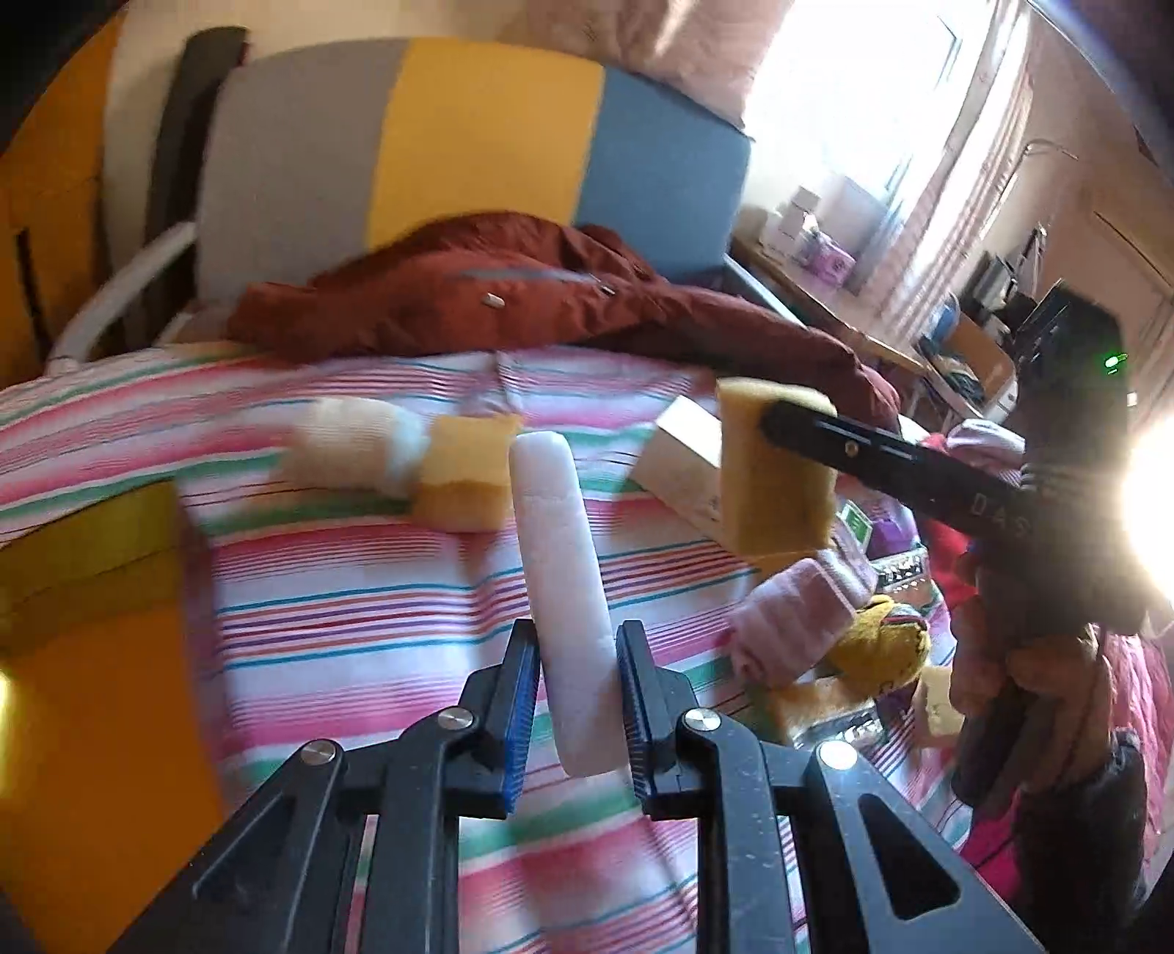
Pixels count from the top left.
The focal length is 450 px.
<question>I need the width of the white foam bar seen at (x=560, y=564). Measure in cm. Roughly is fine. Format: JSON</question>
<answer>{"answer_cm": 2}</answer>
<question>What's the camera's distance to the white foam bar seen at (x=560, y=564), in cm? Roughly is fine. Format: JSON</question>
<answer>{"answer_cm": 11}</answer>
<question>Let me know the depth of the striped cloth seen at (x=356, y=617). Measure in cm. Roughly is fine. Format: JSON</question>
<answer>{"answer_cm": 20}</answer>
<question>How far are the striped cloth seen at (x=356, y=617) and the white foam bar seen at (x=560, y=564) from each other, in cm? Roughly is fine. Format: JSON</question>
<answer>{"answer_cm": 14}</answer>
